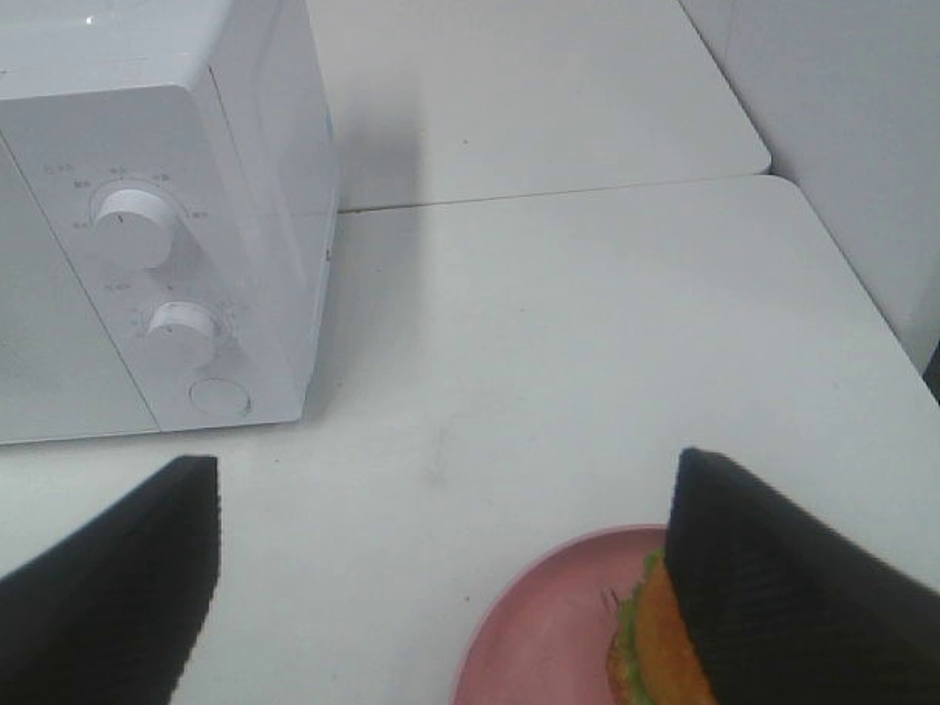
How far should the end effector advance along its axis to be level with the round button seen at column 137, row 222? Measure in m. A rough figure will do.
0.26 meters
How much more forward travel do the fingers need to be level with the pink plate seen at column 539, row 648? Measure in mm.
204 millimeters
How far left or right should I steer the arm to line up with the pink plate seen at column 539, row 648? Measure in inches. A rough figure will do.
right 2 inches
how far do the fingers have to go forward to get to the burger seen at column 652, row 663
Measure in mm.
140 millimeters
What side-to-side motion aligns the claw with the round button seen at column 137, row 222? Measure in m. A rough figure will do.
left 0.14 meters
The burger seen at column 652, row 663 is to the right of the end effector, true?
yes
